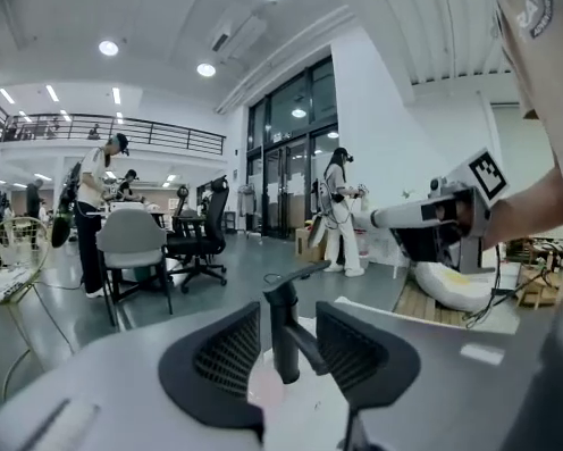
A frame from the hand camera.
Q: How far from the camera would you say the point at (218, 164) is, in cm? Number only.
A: 563.7
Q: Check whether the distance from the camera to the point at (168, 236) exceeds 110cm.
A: yep
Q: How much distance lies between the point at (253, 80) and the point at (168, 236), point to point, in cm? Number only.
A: 499.4
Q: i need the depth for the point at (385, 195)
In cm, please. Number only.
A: 224.4
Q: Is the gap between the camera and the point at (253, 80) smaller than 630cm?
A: yep
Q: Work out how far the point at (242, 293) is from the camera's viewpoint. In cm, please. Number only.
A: 152.7
